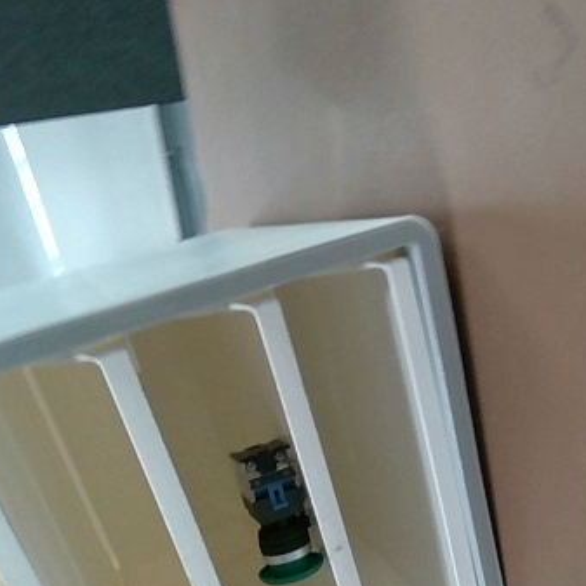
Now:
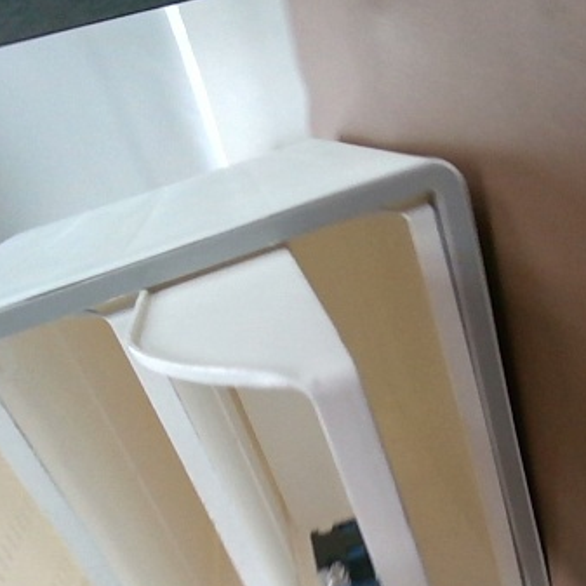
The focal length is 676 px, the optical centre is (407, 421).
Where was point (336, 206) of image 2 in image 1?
[326, 253]
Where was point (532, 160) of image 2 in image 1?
[515, 208]
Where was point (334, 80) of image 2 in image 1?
[251, 176]
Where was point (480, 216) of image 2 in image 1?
[443, 271]
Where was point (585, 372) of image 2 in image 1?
[568, 390]
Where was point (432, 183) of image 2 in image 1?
[407, 237]
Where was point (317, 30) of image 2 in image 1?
[233, 131]
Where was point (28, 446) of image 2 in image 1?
out of view
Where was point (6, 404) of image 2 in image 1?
out of view
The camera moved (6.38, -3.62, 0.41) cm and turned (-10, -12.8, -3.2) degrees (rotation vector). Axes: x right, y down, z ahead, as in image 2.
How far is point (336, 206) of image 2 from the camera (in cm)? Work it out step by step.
In image 1: (326, 253)
Lens distortion: small
Corrected for the turn = (326, 253) rotated by (10, 12.8, 3.2) degrees = (491, 120)
Disparity in x = 491 - 336 = 155 px
Pixels from centre = 491 - 407 = 84 px
Depth = (focal length · move right - pixels from centre · move ahead) / disparity = (676 · 6.38 - 84 · 0.41) / 155 = (4312.88 - 34.44) / 155 = 4278.44 / 155 = 27.6 cm
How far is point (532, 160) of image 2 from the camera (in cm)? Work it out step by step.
In image 1: (515, 208)
Lens distortion: small
Corrected for the turn = (515, 208) rotated by (10, 12.8, 3.2) degrees = (712, 60)
Disparity in x = 712 - 532 = 180 px
Pixels from centre = 712 - 407 = 305 px
Depth = (focal length · move right - pixels from centre · move ahead) / disparity = (676 · 6.38 - 305 · 0.41) / 180 = (4312.88 - 125.05) / 180 = 4187.83 / 180 = 23.3 cm
